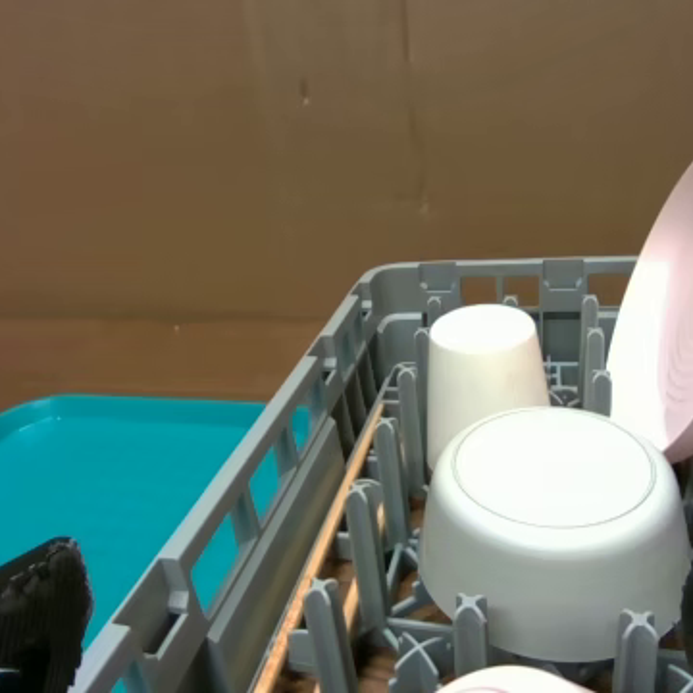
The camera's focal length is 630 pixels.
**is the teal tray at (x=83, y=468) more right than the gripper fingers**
no

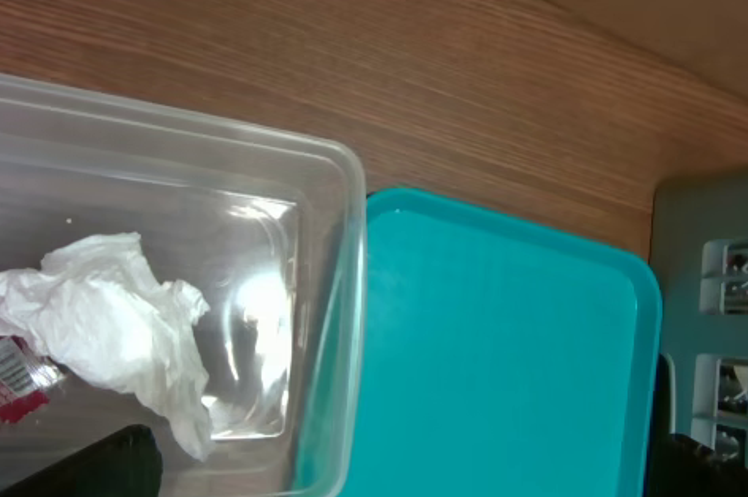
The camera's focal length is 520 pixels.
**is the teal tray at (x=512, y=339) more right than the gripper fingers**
yes

